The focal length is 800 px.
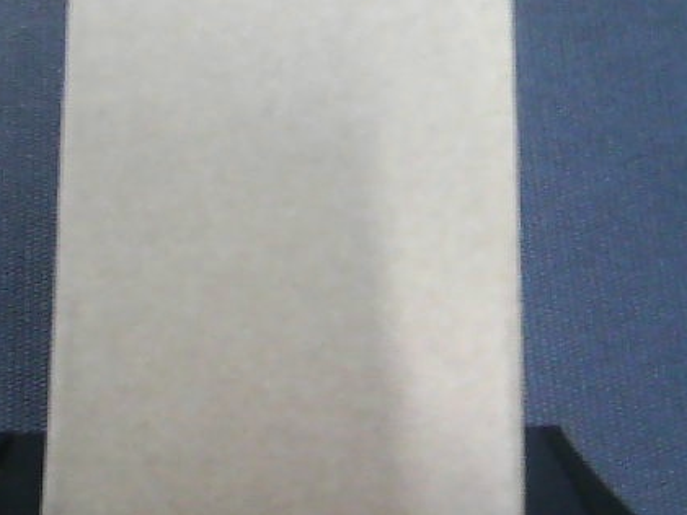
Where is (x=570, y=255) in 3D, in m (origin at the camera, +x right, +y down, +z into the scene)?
(0.071, -0.001, 0.261)

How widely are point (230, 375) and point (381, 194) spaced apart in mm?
24

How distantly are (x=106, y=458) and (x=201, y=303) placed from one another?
0.059ft

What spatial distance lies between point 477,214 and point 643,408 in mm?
191

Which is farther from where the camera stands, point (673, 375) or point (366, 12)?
point (673, 375)

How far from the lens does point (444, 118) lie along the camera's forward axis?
0.087 metres

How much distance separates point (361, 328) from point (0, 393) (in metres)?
0.188

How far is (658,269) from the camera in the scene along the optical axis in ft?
0.863

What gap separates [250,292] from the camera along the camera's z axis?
8.2 cm

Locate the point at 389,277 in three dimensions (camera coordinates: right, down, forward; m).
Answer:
(0.005, 0.002, 0.083)

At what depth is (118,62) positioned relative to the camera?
3.32 inches

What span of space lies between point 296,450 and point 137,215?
0.029m

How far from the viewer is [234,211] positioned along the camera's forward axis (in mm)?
83

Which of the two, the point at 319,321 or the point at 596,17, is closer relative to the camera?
the point at 319,321

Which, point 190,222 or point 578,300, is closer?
point 190,222

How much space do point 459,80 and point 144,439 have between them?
5.0cm

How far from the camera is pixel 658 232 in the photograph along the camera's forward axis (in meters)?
0.266

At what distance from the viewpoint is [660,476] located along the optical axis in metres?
0.249

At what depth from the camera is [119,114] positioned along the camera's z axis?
83 millimetres

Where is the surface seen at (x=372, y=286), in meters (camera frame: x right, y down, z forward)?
(0.003, 0.003, 0.083)

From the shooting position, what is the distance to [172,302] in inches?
3.19
